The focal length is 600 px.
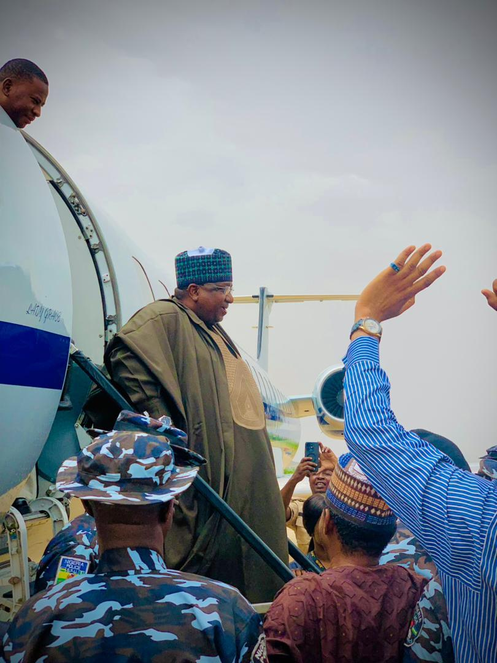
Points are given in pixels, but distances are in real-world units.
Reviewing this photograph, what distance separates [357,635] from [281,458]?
12.1m

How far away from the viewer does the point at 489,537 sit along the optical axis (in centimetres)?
144

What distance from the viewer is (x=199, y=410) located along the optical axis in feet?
10.1

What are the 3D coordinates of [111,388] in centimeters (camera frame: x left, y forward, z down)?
(67, 293, 28)

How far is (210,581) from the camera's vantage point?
63.2 inches

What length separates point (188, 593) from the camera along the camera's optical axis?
1528mm

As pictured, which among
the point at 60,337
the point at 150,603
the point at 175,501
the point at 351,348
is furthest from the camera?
the point at 60,337

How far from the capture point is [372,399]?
5.46 ft

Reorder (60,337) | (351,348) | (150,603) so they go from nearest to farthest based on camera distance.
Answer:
(150,603)
(351,348)
(60,337)

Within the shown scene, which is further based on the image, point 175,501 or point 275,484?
point 275,484

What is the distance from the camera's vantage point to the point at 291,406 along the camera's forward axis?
49.9 feet

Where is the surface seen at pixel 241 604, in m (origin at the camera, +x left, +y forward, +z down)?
(0.02, 1.60, 0.72)

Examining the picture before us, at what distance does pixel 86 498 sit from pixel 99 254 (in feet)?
9.63

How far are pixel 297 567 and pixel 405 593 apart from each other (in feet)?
5.19

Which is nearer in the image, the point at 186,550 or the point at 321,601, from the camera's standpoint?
the point at 321,601

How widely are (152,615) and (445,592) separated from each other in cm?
86

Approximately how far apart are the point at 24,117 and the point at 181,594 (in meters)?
2.54

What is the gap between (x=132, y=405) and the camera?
299 centimetres

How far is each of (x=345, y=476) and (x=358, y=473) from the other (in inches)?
2.5

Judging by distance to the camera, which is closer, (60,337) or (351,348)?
(351,348)

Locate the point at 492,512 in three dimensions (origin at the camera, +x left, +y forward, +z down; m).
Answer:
(-0.59, 1.46, 0.44)

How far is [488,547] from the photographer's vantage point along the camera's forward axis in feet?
4.72

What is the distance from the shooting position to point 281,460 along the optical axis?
13930 mm
